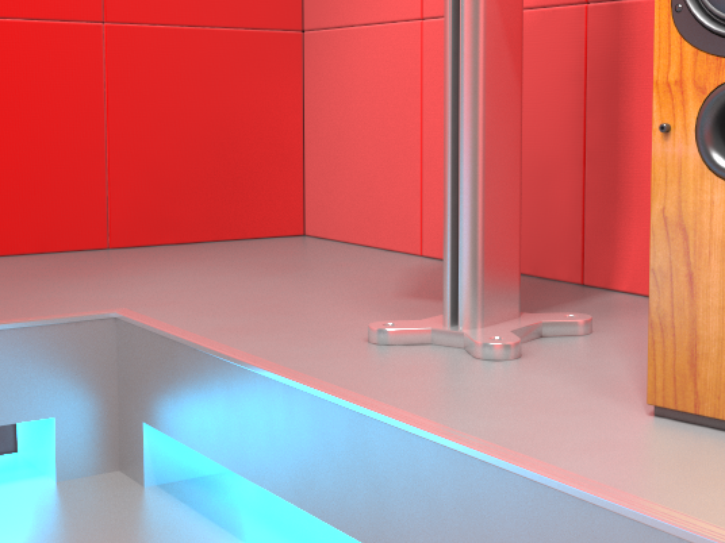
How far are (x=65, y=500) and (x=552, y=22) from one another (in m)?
1.16

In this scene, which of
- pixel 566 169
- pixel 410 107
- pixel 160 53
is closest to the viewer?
pixel 566 169

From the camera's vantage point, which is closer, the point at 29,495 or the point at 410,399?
the point at 410,399

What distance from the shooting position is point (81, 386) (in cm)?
187

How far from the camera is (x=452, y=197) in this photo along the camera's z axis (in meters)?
1.60

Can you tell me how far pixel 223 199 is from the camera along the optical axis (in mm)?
2839

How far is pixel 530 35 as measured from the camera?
7.21 ft

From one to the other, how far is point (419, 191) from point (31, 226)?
835mm

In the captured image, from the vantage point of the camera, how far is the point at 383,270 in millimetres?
2340

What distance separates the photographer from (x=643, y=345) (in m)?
1.60

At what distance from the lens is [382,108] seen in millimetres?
2633

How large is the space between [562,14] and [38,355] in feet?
3.50

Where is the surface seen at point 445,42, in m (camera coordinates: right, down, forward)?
(0.11, -0.30, 1.57)

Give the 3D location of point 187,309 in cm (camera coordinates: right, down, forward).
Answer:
(-27, 6, 191)

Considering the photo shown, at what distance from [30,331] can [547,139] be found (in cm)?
97

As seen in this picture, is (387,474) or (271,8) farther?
(271,8)

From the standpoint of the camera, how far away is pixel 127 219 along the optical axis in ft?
8.92

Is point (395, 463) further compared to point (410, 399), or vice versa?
point (410, 399)

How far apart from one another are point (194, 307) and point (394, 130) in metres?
0.83

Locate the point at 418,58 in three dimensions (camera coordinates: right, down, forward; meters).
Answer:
(0.12, -0.45, 2.50)

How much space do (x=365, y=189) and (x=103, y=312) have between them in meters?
0.97

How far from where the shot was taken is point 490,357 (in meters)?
1.51

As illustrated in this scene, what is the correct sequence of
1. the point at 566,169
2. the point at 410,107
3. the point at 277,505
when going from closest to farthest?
the point at 277,505
the point at 566,169
the point at 410,107
